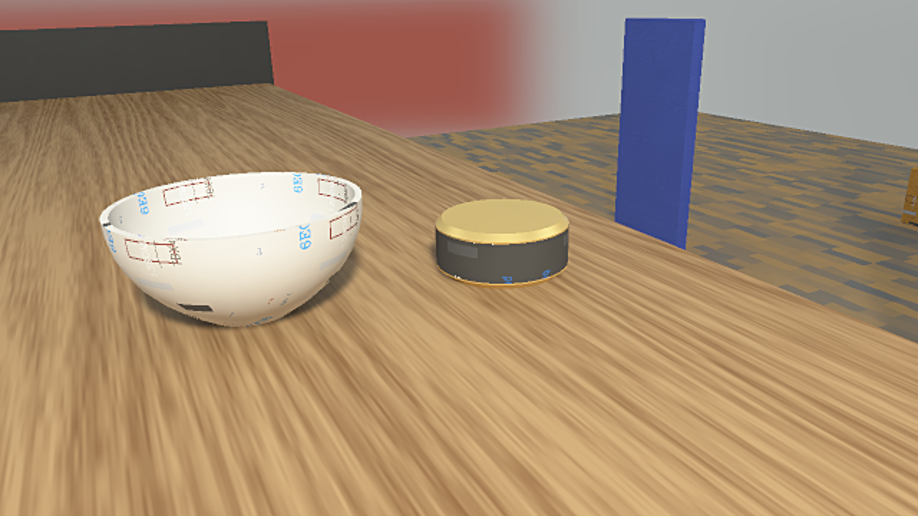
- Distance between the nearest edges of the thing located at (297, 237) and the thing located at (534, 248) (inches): 2.1 inches
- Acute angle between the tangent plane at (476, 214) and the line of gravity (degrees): 90°
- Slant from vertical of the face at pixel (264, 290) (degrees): 31°
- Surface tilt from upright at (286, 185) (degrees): 5°
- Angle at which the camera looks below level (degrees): 20°
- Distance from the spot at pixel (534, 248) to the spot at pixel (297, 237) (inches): 5.7 inches
